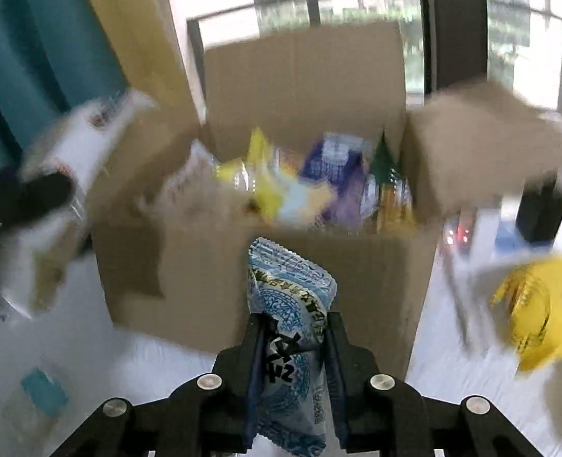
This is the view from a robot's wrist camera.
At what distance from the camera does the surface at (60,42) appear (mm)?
~292 millimetres
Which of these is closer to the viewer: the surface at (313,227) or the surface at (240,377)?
the surface at (240,377)
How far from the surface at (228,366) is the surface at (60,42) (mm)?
~457 millimetres
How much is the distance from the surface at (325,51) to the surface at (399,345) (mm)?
~331 millimetres
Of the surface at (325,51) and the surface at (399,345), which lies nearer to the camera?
the surface at (399,345)
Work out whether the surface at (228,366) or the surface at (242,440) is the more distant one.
the surface at (228,366)
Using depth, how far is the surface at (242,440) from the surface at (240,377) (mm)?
~20 millimetres
